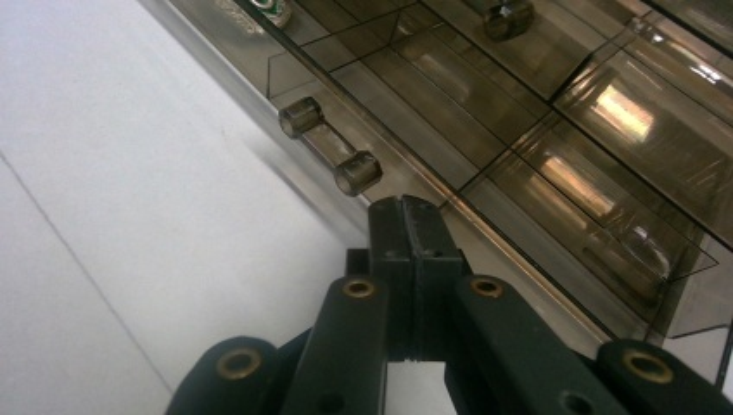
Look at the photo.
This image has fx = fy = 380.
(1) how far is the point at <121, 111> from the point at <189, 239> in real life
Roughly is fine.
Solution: The straight-line distance between the point at <189, 239> and the point at <121, 111> is 5 centimetres.
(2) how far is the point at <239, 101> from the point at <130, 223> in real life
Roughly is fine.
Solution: The straight-line distance between the point at <130, 223> and the point at <239, 101> is 6 centimetres.
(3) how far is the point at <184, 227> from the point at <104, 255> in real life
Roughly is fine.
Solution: The straight-line distance between the point at <104, 255> and the point at <184, 227> is 2 centimetres.
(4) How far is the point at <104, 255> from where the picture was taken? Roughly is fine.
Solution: The depth of the point at <104, 255> is 10 centimetres.
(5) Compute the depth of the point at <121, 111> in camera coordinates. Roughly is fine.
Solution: The distance between the lens and the point at <121, 111> is 12 centimetres.
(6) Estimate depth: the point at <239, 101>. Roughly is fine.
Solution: From the lens, the point at <239, 101> is about 13 centimetres away.
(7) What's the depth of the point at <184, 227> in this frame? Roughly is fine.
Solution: In this image, the depth of the point at <184, 227> is roughly 11 centimetres.
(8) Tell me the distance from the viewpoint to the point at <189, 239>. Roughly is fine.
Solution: In camera coordinates, the point at <189, 239> has a depth of 10 centimetres.
